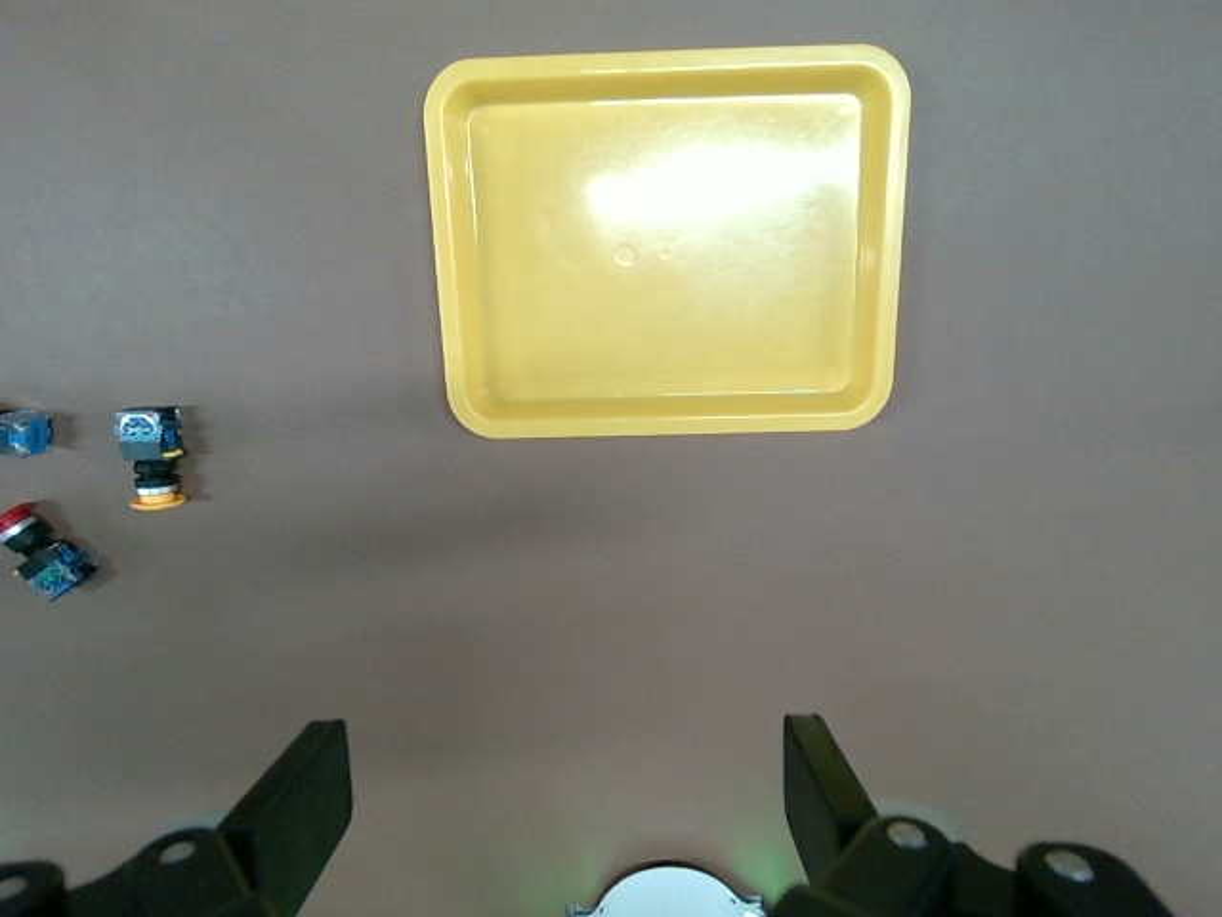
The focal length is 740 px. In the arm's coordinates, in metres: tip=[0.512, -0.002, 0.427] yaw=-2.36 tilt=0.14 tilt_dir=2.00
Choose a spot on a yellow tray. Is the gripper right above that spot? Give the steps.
Yellow tray: at (669, 230)
Spot straight below the gripper: (622, 404)
Error right in the image ≈ 0.035 m
Error up in the image ≈ 0.129 m
Image right, in the arm's axes = (cos(yaw), sin(yaw)) = (cos(-2.36), sin(-2.36)) = (-0.710, -0.704)
Image up, in the arm's axes = (-sin(yaw), cos(yaw)) = (0.704, -0.710)
Move = error right · image right + error up · image up = 0.035 · (-0.710, -0.704) + 0.129 · (0.704, -0.710) = (0.066, -0.116) m
New position = tip + move = (0.512, -0.002) + (0.066, -0.116) = (0.578, -0.118) m
Distance to move = √(0.066² + (-0.116)²) = 0.133 m
Lined up (within 0.02 m)? 0.133 ≥ 0.02, so no
